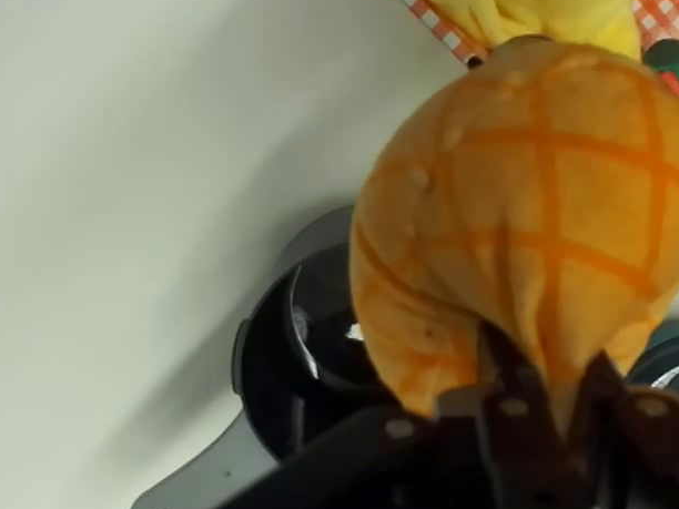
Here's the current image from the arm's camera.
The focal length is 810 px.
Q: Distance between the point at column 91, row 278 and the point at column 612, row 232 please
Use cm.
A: 29.8cm
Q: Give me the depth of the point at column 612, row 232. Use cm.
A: 14.3cm
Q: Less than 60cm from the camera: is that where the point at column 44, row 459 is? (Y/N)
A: Y
